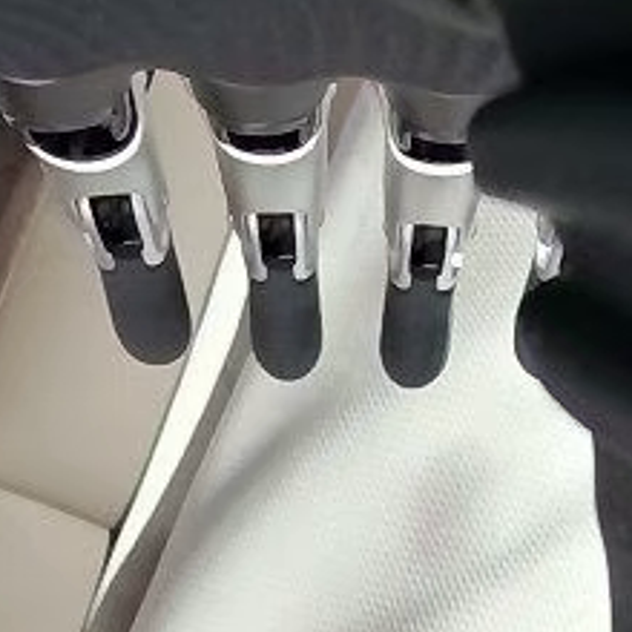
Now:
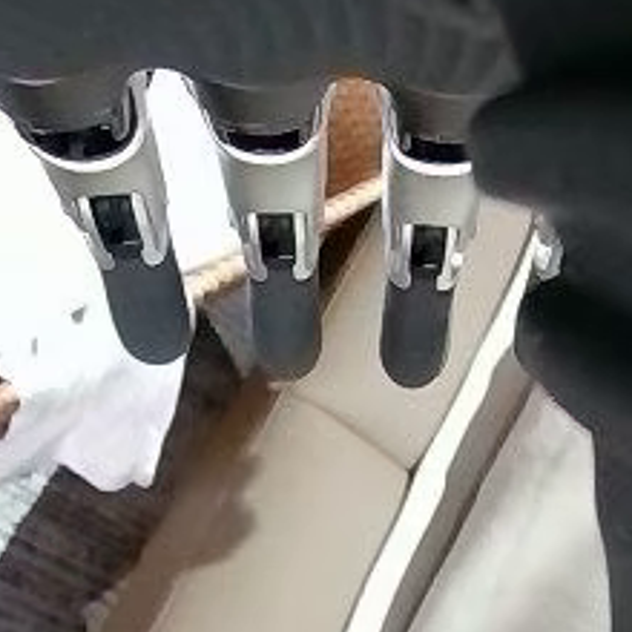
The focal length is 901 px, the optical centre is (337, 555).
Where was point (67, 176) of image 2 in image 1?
on the gripper
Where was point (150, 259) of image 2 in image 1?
on the gripper
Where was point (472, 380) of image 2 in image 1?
hidden
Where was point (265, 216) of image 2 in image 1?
on the gripper
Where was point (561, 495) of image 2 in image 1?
hidden
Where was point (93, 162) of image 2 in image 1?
on the gripper
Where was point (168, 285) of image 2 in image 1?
on the gripper
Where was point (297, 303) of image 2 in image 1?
on the gripper
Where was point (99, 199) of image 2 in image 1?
on the gripper
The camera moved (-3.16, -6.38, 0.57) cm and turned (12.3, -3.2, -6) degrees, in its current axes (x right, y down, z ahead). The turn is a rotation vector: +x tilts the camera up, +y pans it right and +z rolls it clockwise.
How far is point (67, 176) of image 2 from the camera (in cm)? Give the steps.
Match in image 1: it moves with the camera, so can't triangulate
Depth ≈ 13.4 cm
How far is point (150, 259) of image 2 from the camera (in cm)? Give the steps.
Match in image 1: it moves with the camera, so can't triangulate
Depth ≈ 15.2 cm
